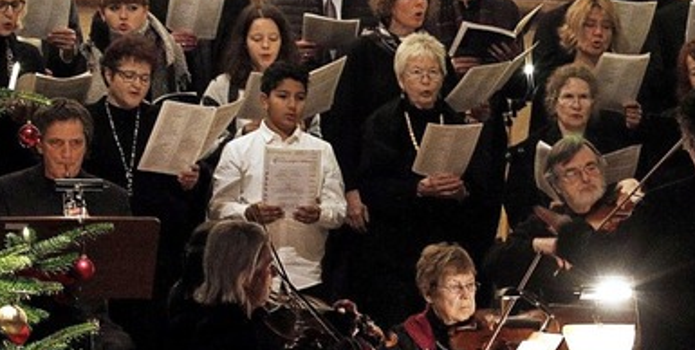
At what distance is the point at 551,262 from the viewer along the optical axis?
1241 cm

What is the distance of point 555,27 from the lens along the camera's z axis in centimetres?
1465

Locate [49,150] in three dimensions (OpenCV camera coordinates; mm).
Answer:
(-1007, -82, 11886)

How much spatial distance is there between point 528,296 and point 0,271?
256 cm

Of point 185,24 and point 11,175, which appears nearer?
point 11,175

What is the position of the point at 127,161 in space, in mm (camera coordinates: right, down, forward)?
(-811, -50, 12943)

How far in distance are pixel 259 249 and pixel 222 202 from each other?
281 centimetres

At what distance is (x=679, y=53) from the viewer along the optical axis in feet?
46.3

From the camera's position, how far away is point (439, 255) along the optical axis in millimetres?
11752

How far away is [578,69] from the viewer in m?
13.6

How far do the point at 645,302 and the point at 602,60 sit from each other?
4966 millimetres

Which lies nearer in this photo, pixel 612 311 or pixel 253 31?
pixel 612 311

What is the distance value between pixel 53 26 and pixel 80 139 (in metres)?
1.61

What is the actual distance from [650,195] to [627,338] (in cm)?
118

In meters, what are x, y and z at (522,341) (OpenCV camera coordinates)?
(0.52, 0.50, 10.39)

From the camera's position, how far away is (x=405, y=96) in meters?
13.7

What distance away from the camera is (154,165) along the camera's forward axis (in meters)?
12.6

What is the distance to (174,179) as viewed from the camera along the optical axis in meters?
13.0

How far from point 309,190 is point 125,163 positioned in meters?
0.70

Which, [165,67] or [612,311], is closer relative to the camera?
[612,311]

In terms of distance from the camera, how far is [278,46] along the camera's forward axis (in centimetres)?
1368
